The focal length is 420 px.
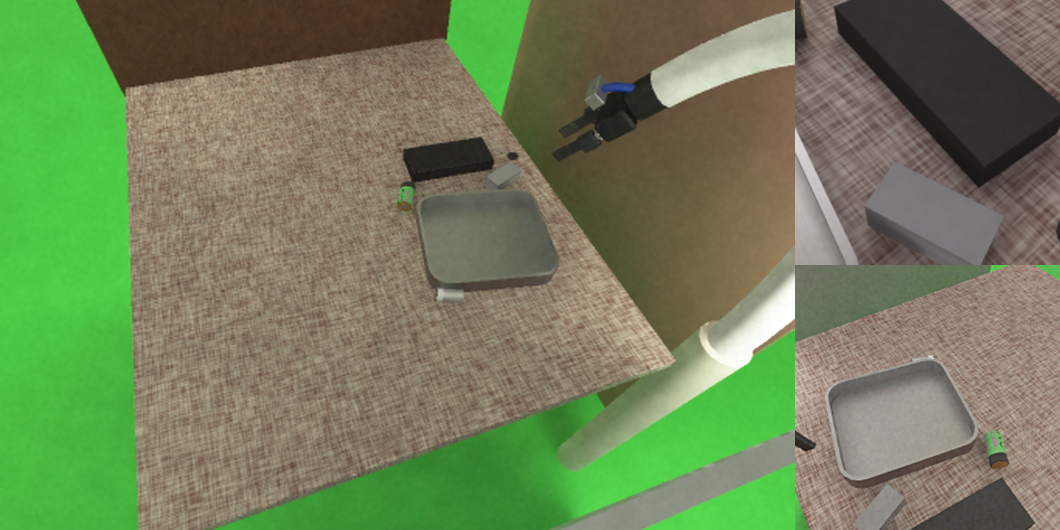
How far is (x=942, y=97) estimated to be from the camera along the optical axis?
1.013 ft

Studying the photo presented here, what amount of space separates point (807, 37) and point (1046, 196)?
0.247m

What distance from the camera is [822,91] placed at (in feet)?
1.138

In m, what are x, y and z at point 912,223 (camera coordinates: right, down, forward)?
(-0.009, 0.055, 0.252)

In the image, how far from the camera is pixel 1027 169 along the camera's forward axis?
1.029ft

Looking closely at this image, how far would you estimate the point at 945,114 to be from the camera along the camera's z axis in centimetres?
30.0

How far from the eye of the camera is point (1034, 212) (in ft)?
0.963

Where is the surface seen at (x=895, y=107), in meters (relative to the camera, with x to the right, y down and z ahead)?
(-0.025, -0.020, 0.341)

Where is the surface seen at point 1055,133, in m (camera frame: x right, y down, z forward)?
(0.101, 0.001, 0.330)

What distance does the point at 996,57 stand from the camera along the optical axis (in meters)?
0.335

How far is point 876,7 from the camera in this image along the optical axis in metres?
0.362

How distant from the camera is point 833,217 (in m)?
0.246

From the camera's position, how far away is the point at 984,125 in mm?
296
